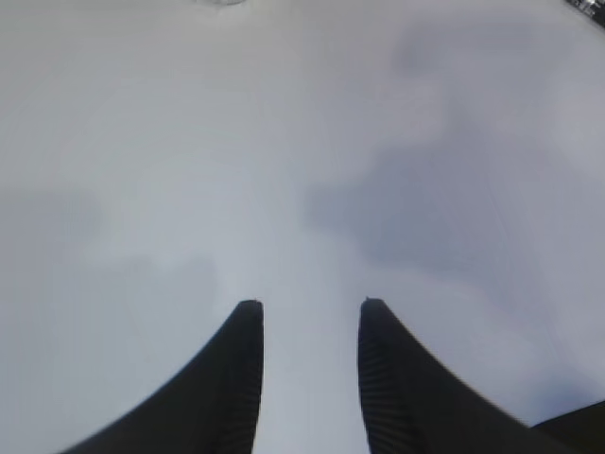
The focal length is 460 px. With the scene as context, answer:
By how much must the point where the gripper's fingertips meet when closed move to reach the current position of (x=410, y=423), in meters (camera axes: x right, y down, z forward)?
(0.014, 0.000, -0.051)

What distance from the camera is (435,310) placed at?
246 millimetres

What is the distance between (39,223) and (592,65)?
32.9cm

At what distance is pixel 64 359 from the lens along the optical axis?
256mm

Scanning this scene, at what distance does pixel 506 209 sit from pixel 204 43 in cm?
20.1

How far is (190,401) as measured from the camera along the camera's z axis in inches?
2.92

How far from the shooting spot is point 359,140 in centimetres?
26.7

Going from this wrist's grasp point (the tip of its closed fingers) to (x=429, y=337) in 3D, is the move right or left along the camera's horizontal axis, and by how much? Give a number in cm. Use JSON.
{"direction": "right", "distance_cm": 6.4}

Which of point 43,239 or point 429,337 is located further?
point 43,239

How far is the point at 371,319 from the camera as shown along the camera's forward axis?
4.13 inches

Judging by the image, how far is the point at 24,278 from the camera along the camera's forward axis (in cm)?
26.7

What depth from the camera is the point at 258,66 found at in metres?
0.281

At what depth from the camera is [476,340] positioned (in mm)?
242

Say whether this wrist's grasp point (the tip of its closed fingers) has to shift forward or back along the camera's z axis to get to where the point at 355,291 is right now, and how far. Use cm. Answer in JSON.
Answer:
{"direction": "forward", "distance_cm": 13.1}

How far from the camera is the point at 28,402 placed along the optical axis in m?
0.254

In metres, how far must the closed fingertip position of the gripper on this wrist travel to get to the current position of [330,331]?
0.132

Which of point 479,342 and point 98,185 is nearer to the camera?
point 479,342

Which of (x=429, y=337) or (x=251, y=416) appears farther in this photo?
(x=429, y=337)

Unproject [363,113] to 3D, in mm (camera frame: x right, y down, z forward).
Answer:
(35, -57, 270)

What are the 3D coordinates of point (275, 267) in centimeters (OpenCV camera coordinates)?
(-1.5, 3.1, 25.7)

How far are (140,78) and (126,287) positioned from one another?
0.125 m

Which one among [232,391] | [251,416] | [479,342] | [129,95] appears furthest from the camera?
[129,95]

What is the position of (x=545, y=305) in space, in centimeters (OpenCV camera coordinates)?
(12.6, 4.9, 24.3)

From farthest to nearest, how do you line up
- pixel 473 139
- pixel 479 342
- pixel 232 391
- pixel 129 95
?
pixel 129 95, pixel 473 139, pixel 479 342, pixel 232 391

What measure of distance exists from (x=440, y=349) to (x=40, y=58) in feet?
0.962

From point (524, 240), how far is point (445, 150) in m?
0.064

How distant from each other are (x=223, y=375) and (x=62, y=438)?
22.1cm
